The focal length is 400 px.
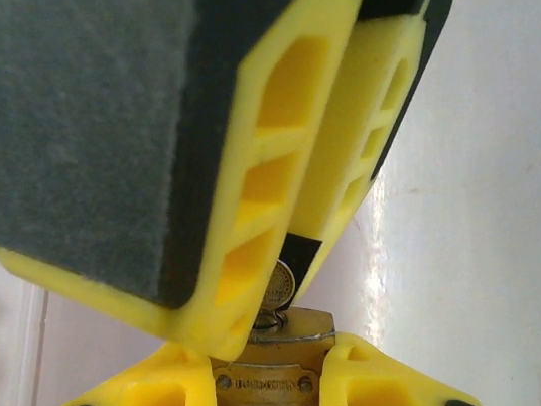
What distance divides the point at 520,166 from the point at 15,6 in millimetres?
179

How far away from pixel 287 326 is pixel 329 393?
1.9cm

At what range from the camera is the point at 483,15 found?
0.183 m

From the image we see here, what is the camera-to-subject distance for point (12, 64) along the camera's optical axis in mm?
40

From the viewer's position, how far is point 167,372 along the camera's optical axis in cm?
7.4

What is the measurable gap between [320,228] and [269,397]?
36mm

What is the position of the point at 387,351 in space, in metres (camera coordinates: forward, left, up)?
(0.189, -0.056, -0.072)

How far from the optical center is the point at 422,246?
0.186 metres

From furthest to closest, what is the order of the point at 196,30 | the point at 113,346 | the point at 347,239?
the point at 113,346 > the point at 347,239 > the point at 196,30

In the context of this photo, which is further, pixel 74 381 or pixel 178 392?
pixel 74 381

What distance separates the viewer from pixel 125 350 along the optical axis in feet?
1.188

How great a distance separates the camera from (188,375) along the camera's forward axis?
0.072 m

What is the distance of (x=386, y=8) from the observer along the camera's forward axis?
61mm

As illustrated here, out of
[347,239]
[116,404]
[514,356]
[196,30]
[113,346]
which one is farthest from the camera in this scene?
[113,346]

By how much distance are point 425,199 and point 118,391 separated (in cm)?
16.1

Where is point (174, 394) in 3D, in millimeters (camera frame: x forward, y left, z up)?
(69, 17, -34)

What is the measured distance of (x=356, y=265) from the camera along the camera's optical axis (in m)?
0.208

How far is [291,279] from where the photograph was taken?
8.4 cm

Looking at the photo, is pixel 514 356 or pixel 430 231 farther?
pixel 430 231

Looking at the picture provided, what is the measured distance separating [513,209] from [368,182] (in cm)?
11.0

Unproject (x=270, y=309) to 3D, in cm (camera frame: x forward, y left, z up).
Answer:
(8.8, 0.0, -2.4)

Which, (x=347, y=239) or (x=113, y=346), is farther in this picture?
(x=113, y=346)

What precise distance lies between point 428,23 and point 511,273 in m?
0.127
